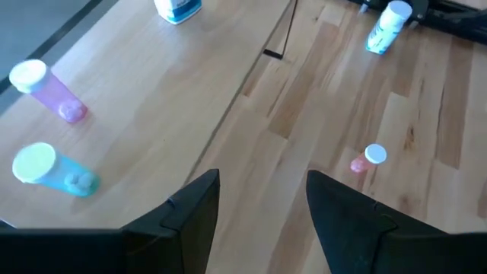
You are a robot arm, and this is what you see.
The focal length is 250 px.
How far ahead of your fingertips is the pink bottle seen at [33, 78], counting only the way the gripper faces, in centimetres? A rough figure will do.
Answer: around 9 cm
For alignment with the pink bottle seen at [33, 78], what lateral step should the arm take, in centimetres? A rough figure will do.
Answer: left: 17 cm
How far ahead of the fingertips, along the gripper's axis, is the small pale translucent medicine bottle seen at [42, 167], in centimetres? A rough figure will do.
Answer: around 5 cm
Along the approach axis only, how far from the fingertips to the white cap seen at [376, 153], in centimetres? A rough figure will do.
Answer: around 21 cm
How far should the fingers shift up or down, in the wrist frame, to be in line with the pink bottle seen at [33, 78], in centimetres? A rough figure will do.
Answer: up: 4 cm
For the next grasp on the small pale translucent medicine bottle seen at [42, 167], shift left or shift right?
Answer: left
How far should you strafe to line up with the white cap seen at [376, 153], in centimetres? A rough figure will do.
Answer: right: 17 cm
